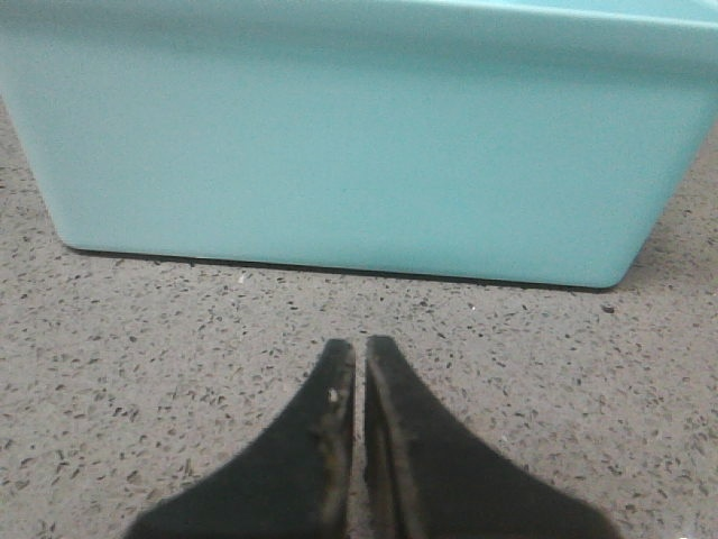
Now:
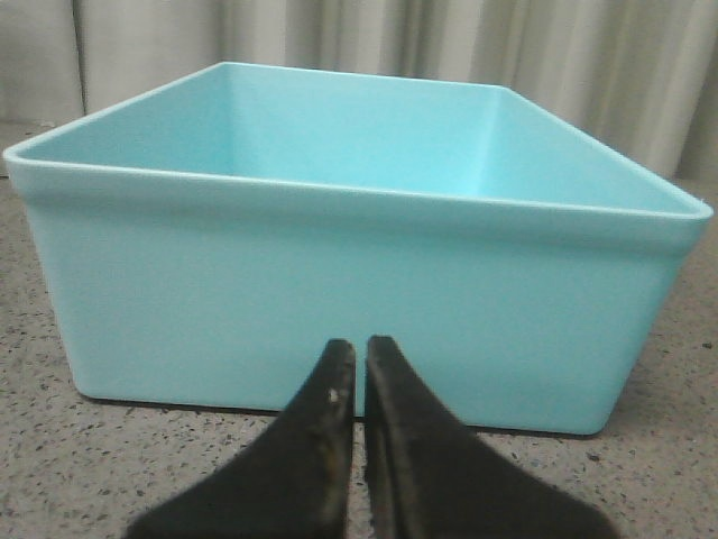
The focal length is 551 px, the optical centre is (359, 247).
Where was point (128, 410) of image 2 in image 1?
[117, 262]
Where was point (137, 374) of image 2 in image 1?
[123, 222]
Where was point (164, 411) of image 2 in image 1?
[156, 263]
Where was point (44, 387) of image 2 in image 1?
[26, 239]
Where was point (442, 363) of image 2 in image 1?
[453, 210]
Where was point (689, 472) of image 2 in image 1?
[708, 324]
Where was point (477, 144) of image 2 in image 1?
out of view
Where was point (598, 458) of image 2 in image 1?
[613, 310]
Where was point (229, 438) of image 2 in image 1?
[226, 290]
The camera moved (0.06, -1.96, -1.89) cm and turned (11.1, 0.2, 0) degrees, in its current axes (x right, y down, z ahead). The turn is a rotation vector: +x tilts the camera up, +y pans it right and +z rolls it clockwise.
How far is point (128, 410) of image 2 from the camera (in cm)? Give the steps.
Match in image 1: (117, 262)
Lens distortion: small
Corrected for the turn = (117, 262) rotated by (-11.1, -0.2, 0) degrees = (109, 371)
Disparity in y = 371 - 410 = -39 px
Pixels from centre = 371 - 247 = 124 px
Depth = (focal length * move down - pixels from centre * move ahead) / disparity = (551 * (-1.96) - 124 * (-1.89)) / (-39) = (-1079.96 - (-234.36)) / (-39) = -845.6 / (-39) = 21.7 cm
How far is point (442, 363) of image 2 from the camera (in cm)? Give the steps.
Match in image 1: (453, 210)
Lens distortion: small
Corrected for the turn = (453, 210) rotated by (-11.1, -0.2, 0) degrees = (452, 317)
Disparity in y = 317 - 363 = -46 px
Pixels from centre = 317 - 247 = 70 px
Depth = (focal length * move down - pixels from centre * move ahead) / disparity = (551 * (-1.96) - 70 * (-1.89)) / (-46) = (-1079.96 - (-132.3)) / (-46) = -947.66 / (-46) = 20.6 cm
